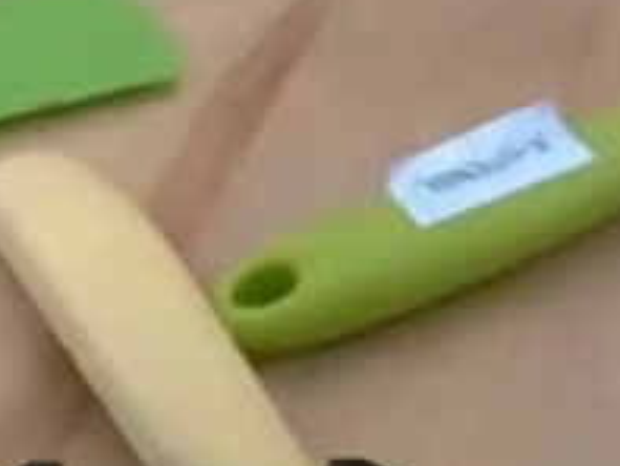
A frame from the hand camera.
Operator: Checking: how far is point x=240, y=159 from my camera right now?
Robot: That's 17.3 centimeters.
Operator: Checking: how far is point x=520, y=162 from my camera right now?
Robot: That's 16.0 centimeters.
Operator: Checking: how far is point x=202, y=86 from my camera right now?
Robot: That's 18.5 centimeters.
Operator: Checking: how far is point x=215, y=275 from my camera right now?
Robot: That's 15.5 centimeters.
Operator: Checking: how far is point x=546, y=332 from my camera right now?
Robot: That's 15.5 centimeters.
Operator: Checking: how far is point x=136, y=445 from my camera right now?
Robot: That's 12.6 centimeters.
